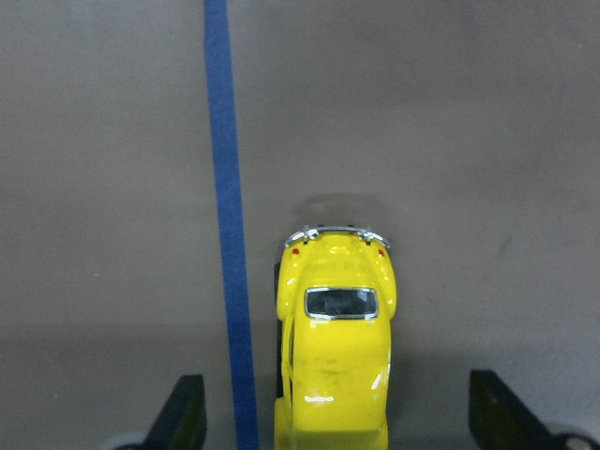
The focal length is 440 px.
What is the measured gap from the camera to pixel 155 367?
19.3 centimetres

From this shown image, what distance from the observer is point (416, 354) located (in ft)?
0.639

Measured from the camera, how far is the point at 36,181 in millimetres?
176

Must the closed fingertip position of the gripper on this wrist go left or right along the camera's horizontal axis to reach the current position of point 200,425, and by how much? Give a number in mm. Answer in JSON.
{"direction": "left", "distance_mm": 45}

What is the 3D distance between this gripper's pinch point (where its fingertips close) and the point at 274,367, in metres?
0.043

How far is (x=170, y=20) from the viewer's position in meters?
0.165

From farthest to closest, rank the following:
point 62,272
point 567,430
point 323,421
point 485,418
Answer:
point 567,430
point 62,272
point 323,421
point 485,418

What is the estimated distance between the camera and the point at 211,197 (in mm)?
179

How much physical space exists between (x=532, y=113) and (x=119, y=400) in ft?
0.706

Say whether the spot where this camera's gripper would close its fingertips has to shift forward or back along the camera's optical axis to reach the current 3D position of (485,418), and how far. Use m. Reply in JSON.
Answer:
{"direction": "back", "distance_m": 0.027}

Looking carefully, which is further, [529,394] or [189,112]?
[529,394]

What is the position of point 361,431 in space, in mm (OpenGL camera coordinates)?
(22, -76, -159)

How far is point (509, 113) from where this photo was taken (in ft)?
0.572

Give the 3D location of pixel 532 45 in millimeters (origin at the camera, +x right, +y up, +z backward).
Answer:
(90, 70, -169)

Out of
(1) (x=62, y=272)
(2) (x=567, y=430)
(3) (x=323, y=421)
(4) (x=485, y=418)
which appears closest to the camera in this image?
(4) (x=485, y=418)

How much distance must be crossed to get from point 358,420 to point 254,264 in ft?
0.239

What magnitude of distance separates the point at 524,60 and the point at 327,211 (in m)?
0.097

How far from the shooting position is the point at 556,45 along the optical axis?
0.169 m

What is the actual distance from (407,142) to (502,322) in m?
0.090

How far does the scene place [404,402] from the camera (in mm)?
199

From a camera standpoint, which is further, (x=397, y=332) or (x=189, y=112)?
(x=397, y=332)

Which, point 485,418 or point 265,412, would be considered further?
point 265,412

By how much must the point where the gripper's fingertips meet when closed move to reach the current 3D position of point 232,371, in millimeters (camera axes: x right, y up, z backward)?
(-43, -8, -34)

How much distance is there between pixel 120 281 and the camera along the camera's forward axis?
185 millimetres

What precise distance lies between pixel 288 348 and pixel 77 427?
4.44 inches

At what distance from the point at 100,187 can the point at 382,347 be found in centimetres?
12.7

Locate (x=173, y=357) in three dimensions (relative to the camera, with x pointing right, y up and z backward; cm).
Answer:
(-5.6, -5.8, -19.2)
